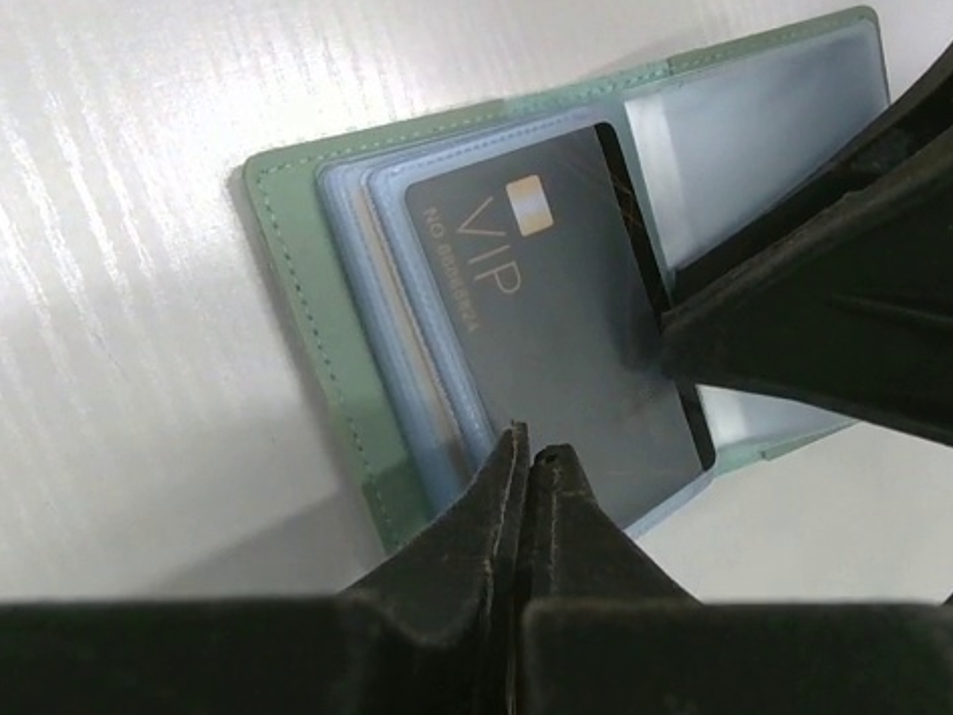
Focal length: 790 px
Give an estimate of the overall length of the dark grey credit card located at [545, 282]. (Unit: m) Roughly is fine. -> The physical length of the dark grey credit card located at [545, 282] comes to roughly 0.08 m.
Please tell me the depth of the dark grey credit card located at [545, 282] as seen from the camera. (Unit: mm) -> The distance from the camera to the dark grey credit card located at [545, 282] is 164 mm.
